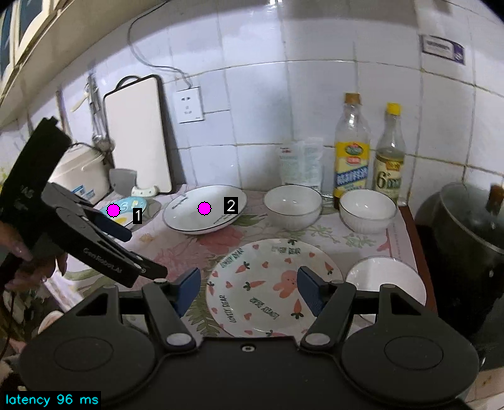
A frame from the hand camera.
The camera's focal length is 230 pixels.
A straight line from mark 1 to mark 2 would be 31.1 centimeters long.
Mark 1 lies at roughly 63.1 centimeters from the camera.
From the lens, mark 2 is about 58.1 centimeters away.
